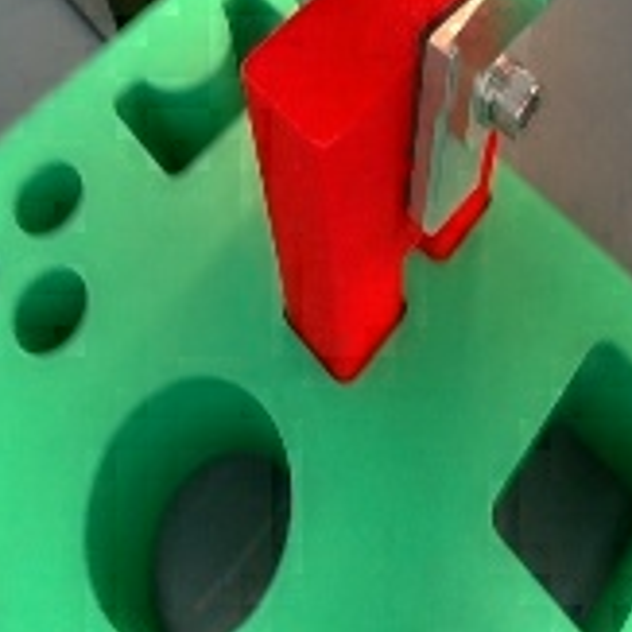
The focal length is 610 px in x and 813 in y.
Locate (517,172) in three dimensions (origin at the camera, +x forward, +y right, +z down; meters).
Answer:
(0.246, 0.084, -0.045)

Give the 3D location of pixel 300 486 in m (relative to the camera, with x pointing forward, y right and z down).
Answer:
(0.157, -0.004, 0.032)

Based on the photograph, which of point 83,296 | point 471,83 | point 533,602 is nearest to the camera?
point 471,83

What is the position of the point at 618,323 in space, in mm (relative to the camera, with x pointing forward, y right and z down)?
(165, 85, 2)

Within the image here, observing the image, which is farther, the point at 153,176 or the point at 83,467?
the point at 153,176

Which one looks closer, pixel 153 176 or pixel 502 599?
pixel 502 599

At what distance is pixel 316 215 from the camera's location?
0.121 m

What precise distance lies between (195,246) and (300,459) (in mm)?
60

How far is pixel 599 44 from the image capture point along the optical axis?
267 mm

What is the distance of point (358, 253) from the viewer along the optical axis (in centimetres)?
13.4

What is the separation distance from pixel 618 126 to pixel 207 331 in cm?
18.9

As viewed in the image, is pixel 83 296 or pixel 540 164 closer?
pixel 83 296

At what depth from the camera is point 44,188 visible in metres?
0.206

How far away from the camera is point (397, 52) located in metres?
0.113

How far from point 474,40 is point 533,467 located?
13.1 cm

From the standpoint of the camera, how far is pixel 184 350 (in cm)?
17.4

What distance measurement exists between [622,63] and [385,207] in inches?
7.56

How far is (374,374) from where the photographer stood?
16.6cm

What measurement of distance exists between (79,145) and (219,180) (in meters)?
0.050

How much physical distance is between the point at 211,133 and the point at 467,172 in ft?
0.398

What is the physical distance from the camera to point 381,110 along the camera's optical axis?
112 millimetres

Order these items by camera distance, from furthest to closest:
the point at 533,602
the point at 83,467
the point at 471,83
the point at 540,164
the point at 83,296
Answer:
the point at 540,164 → the point at 83,296 → the point at 83,467 → the point at 533,602 → the point at 471,83

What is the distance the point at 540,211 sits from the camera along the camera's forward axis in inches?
7.10
